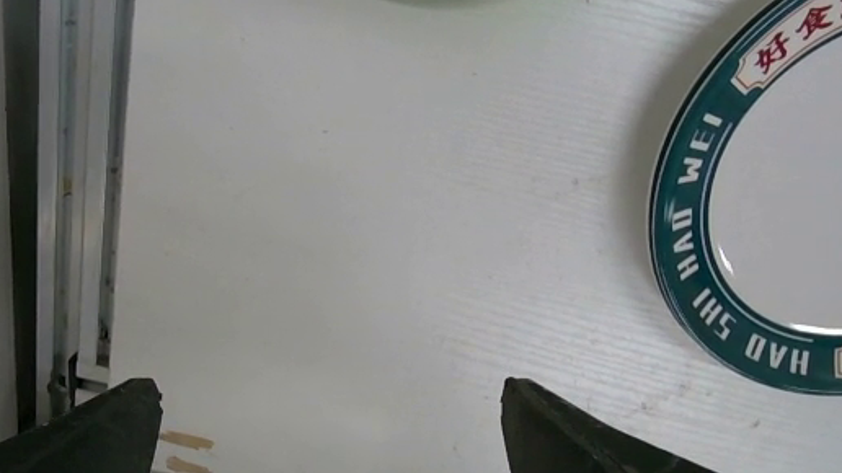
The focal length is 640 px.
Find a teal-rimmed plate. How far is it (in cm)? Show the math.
Pixel: (761, 175)
Edges: (758, 17), (758, 380)
Apparent size = 380 − 17 = 363 px
Real size ≈ 15.0 cm
Distance = focal length × real size / apparent size = 640 × 15.0 / 363 = 26.4 cm
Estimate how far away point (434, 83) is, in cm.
26.4
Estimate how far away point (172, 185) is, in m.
0.292
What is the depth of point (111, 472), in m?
0.122
